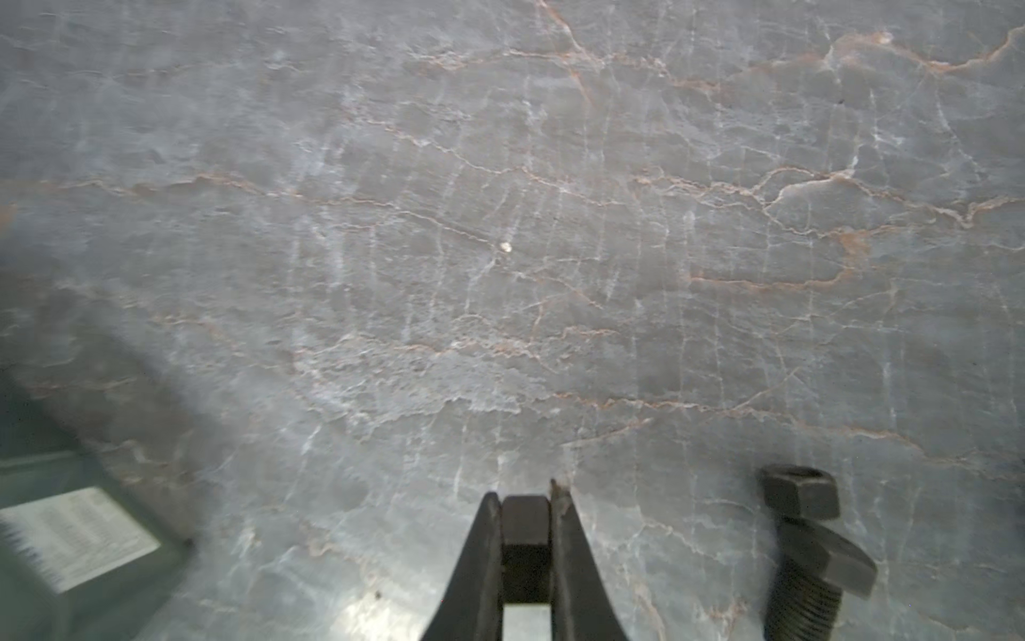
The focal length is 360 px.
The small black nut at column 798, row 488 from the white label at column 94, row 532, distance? 233 millimetres
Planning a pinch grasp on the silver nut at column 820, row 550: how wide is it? 16 millimetres
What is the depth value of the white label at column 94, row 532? 121 millimetres
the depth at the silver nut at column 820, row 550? 112 millimetres
